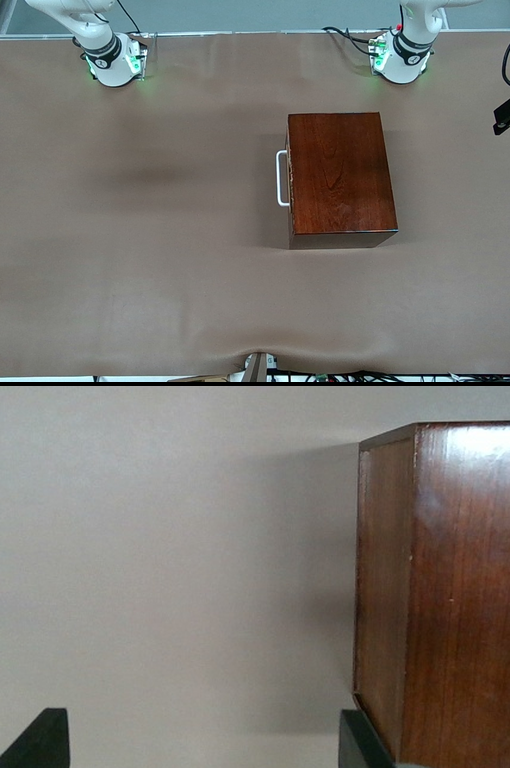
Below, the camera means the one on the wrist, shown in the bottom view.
<question>Taking depth into account, what's the distance between the pale tabletop @ (86, 508) and the wooden box @ (491, 615), in metres? Leave out the unit.</question>
<answer>0.490</answer>
<question>How much depth separates the wooden box @ (491, 615) from the pale tabletop @ (86, 508), in metres? Leave out the unit.</question>
<answer>0.191</answer>
<question>Which of the spot at (397, 575) and the spot at (337, 680) is at the front, depth-wise?</question>
<answer>spot at (397, 575)</answer>
<question>What's the spatial distance between the spot at (337, 680) and the spot at (417, 592), in metres? Leave out the unit.</question>
<answer>0.278</answer>
